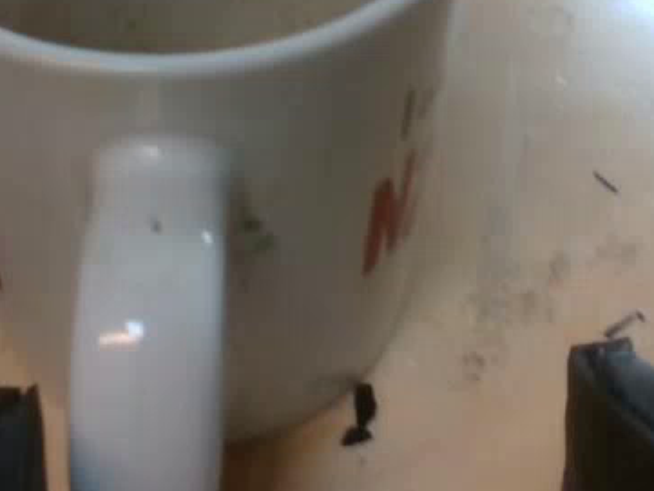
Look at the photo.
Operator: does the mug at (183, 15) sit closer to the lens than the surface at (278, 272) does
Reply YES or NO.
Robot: NO
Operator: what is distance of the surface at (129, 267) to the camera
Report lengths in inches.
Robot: Around 4.7 in.
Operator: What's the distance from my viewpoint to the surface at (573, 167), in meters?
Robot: Estimated at 0.247 m.
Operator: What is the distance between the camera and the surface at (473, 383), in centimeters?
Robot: Close to 21.2 cm.
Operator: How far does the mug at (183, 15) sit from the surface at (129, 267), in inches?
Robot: Estimated: 3.8 in.
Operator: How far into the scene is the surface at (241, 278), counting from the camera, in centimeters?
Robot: Depth: 15.4 cm.
